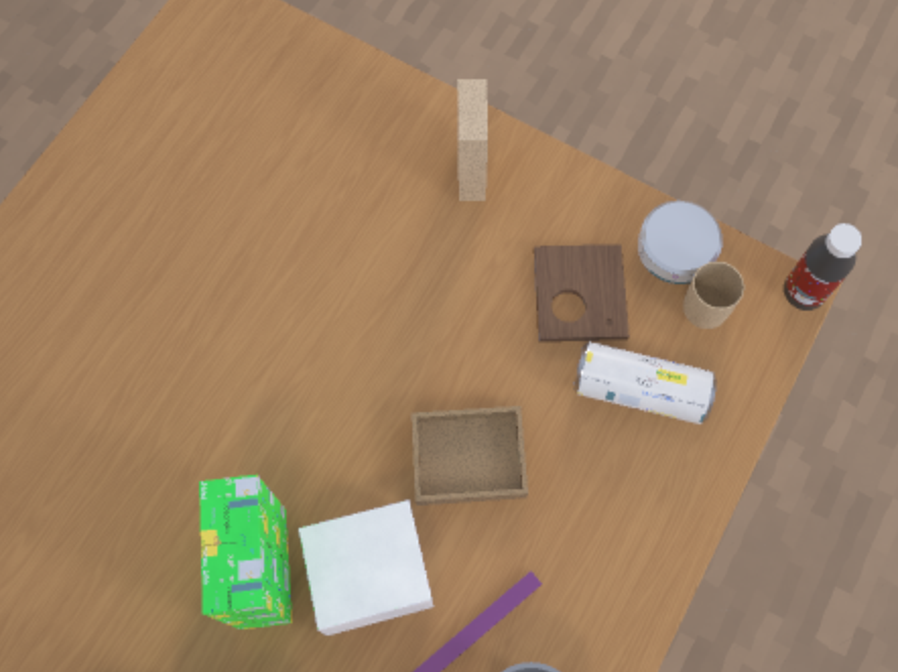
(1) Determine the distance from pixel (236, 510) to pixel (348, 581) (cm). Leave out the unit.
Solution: 13.5
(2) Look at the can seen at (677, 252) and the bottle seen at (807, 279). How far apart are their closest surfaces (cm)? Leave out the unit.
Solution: 7.5
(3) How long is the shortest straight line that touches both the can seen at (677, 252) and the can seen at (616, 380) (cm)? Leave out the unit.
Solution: 9.4
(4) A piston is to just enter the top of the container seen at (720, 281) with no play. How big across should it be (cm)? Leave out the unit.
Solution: 4.8
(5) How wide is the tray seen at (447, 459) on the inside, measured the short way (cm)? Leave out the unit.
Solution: 7.6
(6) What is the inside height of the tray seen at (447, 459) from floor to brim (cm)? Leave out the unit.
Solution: 1.9
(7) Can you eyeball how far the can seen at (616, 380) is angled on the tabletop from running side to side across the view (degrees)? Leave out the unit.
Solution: 15
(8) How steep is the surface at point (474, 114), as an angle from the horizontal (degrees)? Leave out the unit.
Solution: 0
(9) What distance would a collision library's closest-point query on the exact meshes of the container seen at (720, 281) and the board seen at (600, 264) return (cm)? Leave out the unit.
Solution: 6.0
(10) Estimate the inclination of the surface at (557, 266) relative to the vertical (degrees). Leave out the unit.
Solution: 90
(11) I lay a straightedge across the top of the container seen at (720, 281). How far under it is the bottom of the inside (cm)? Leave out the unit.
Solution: 6.1
